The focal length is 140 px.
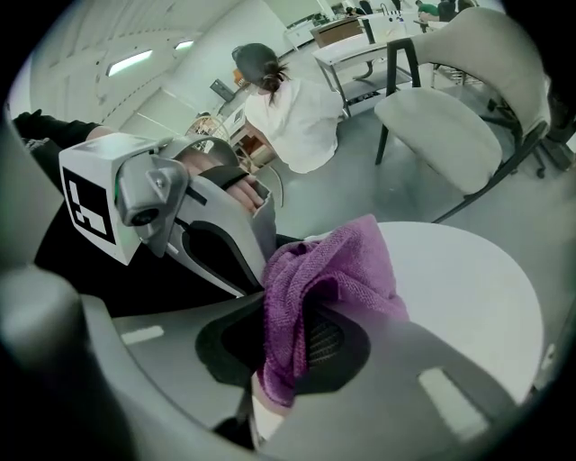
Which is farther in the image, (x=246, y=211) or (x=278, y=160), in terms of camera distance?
(x=278, y=160)

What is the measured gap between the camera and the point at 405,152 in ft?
2.086

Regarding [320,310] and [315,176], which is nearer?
[320,310]

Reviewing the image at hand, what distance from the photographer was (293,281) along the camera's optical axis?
0.085m

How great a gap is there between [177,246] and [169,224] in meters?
0.025

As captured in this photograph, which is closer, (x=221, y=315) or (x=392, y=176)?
(x=221, y=315)

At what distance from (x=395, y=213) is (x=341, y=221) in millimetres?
309

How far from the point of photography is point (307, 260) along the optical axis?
0.298ft

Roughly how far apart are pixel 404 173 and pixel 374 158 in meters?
0.208

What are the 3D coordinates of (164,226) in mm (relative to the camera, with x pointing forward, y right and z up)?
(80, -91, -1)

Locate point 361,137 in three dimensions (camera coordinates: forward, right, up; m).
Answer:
(0.822, 0.529, 0.638)

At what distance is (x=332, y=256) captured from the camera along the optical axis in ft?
0.296

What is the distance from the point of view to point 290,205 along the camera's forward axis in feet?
3.375

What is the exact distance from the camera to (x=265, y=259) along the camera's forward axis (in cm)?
9.7

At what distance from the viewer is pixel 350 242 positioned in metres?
0.094

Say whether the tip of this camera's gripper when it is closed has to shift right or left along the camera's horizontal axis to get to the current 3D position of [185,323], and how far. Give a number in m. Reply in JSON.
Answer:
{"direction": "left", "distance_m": 0.039}

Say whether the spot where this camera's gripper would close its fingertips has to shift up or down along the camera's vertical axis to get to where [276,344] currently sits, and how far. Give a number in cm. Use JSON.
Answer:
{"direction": "down", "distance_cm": 2.8}

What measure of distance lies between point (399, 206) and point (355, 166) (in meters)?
0.377

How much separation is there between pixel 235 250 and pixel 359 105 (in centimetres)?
149.0

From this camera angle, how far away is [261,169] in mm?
1316

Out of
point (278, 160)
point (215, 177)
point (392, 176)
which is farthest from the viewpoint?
point (278, 160)

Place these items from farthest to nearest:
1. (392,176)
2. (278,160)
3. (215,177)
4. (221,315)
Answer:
(278,160)
(392,176)
(215,177)
(221,315)

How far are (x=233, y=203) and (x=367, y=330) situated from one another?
3.72 inches

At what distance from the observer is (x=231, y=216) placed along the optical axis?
0.252 ft

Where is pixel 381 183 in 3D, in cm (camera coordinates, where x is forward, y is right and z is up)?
(69.6, 54.6, 24.7)

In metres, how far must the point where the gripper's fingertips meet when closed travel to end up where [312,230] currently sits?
0.790

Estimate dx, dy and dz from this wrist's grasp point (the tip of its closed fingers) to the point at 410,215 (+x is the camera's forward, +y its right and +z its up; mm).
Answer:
(471, 653, 103)
